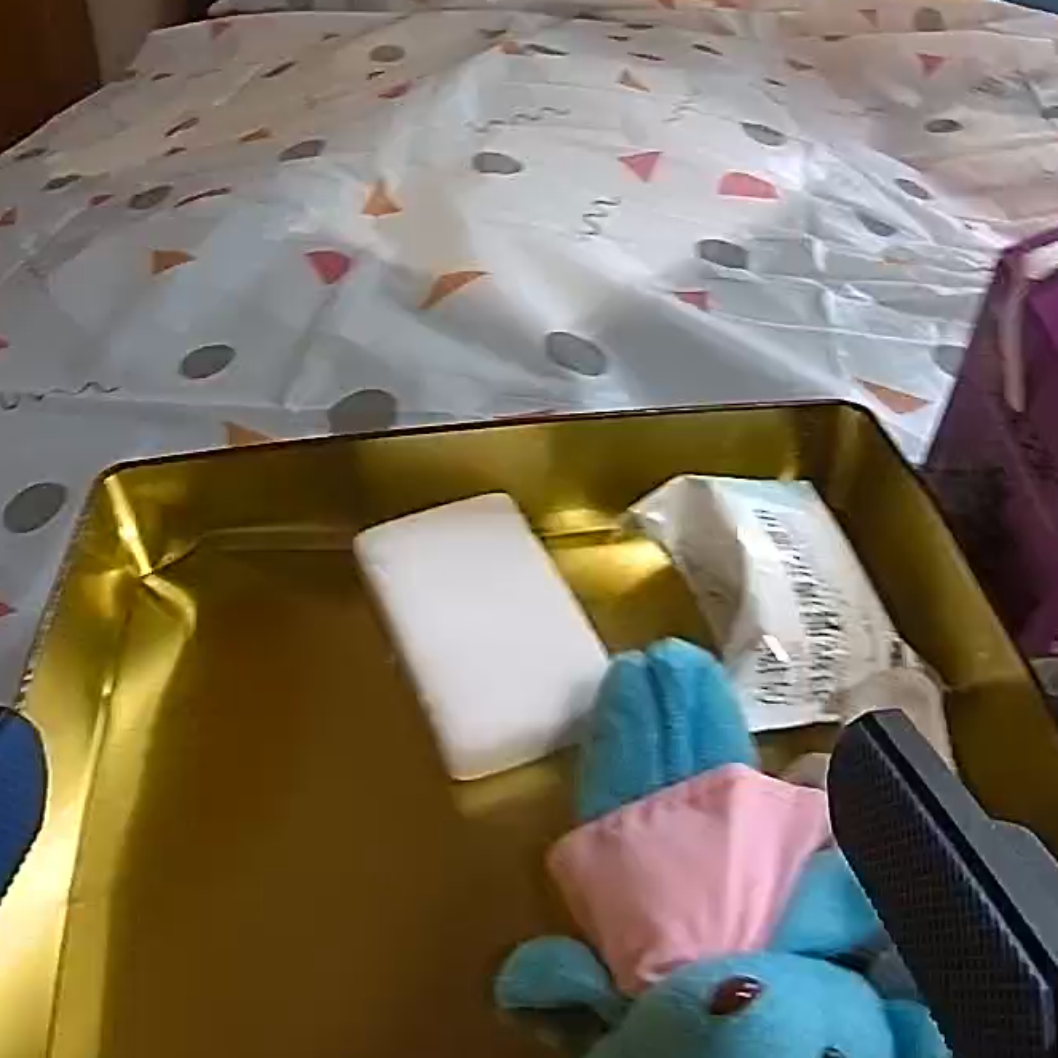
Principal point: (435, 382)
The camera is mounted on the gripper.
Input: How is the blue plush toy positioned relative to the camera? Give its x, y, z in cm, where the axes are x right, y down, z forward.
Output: (5.5, 11.4, 15.4)
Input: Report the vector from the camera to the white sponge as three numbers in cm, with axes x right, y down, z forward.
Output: (1.5, 6.2, 29.5)
